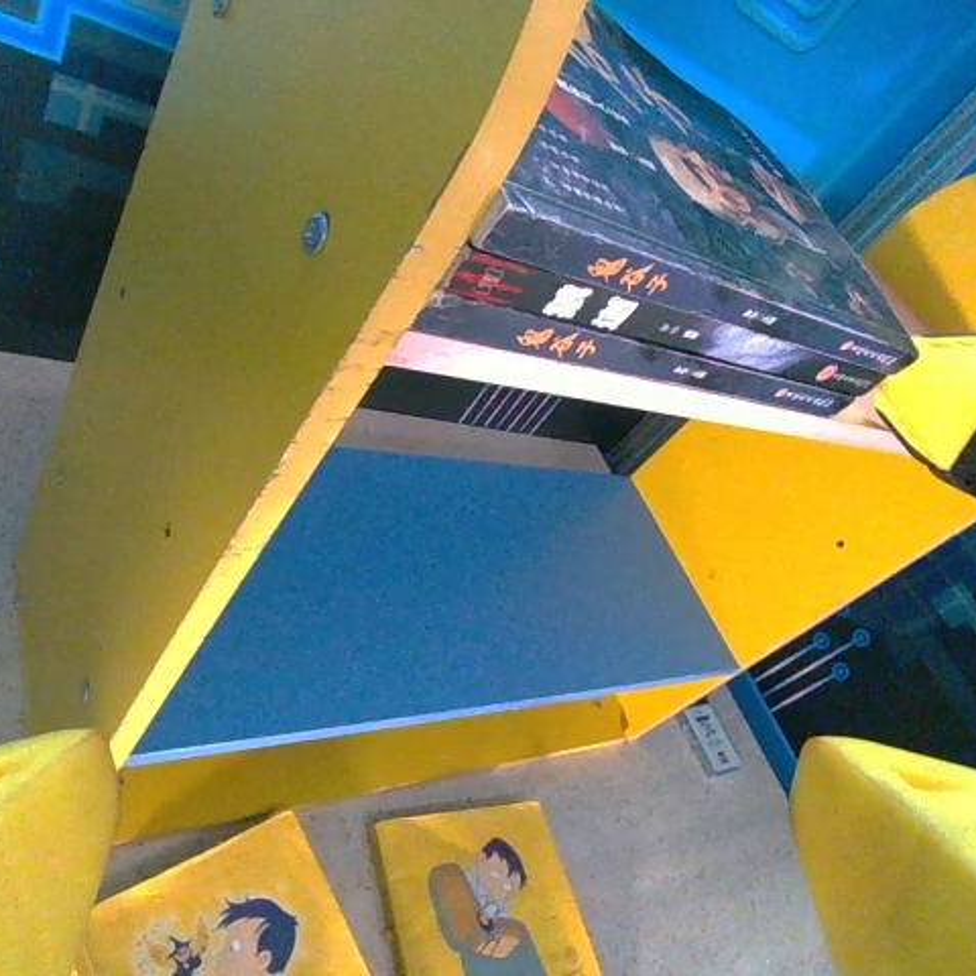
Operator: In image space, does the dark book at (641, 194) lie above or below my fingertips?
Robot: above
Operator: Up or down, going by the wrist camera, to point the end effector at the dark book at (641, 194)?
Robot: up
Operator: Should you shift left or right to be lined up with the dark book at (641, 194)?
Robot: right
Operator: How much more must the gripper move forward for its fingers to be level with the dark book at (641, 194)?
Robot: 17 centimeters
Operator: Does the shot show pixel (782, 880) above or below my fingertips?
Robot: below
